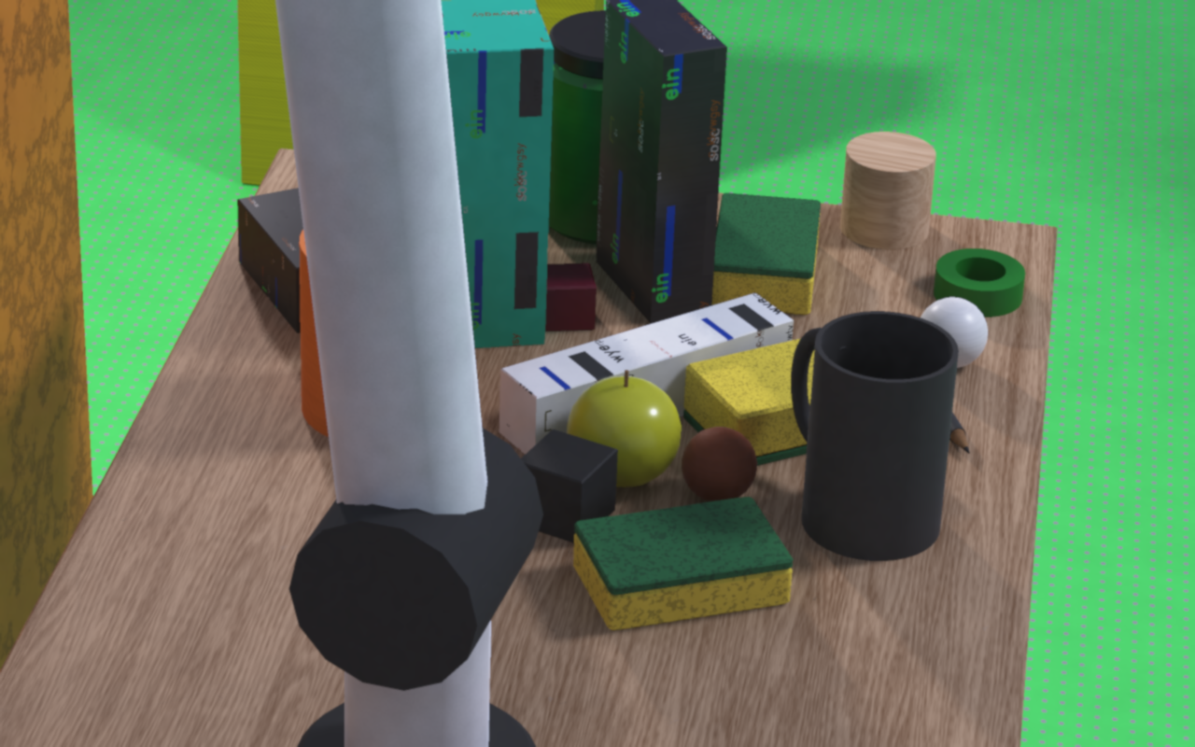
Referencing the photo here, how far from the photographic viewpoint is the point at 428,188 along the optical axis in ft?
4.672

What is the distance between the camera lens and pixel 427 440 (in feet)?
4.840

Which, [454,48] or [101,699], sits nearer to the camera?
[101,699]

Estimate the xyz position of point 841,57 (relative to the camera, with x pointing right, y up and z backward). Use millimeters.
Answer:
(324, 419, -4384)

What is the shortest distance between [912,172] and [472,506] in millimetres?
685

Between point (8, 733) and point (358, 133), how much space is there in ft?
1.413

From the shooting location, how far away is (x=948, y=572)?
1.817 m

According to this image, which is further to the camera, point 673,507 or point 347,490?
point 673,507

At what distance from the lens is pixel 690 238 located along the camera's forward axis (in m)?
2.024

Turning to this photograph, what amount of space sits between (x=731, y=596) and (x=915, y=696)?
0.385 feet

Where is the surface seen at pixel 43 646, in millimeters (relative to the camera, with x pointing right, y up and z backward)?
(-290, -143, -1727)

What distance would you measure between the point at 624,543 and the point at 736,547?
6.0 cm

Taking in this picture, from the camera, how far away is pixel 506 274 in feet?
6.522

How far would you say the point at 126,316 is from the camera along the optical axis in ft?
12.206

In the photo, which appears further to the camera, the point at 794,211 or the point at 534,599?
the point at 794,211

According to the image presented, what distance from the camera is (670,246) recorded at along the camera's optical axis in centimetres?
202.1

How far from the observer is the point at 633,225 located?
204.2 centimetres
